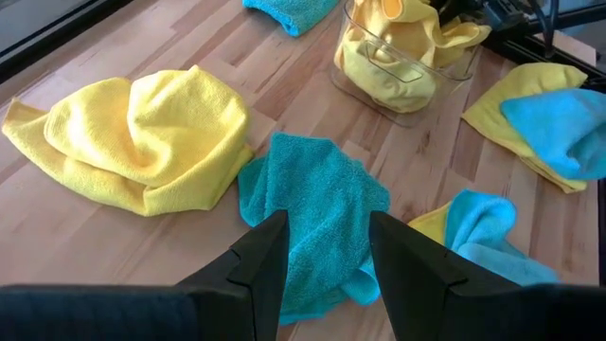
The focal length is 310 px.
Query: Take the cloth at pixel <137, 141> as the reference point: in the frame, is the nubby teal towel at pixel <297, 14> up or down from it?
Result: up
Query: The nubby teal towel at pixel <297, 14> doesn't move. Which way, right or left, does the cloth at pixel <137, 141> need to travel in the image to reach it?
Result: right
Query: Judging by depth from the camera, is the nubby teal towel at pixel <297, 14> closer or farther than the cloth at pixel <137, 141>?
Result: farther
